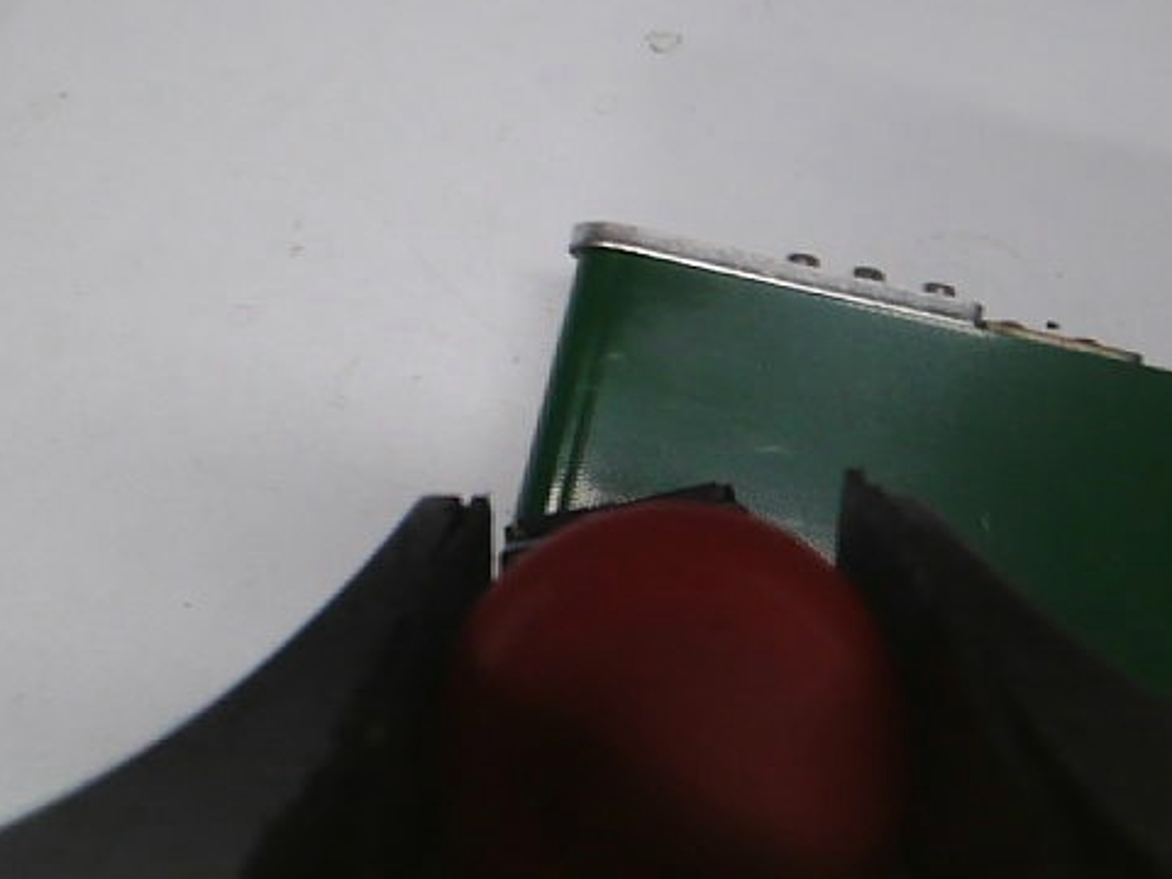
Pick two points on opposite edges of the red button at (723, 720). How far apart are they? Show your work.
True span ≈ 3.8 cm
Edges: (445, 720), (899, 720)
Span in the image = 899 - 445 = 454 px
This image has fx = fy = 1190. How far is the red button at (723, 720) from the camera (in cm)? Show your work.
Distance = focal length × true span / span in the image = 1190 × 3.8 / 454 = 10.0 cm
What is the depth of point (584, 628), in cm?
10.0
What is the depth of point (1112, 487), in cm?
22.9
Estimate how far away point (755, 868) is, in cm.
9.3
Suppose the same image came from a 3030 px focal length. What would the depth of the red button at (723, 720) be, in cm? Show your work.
Distance = focal length × true span / span in the image = 3030 × 3.8 / 454 = 25.4 cm
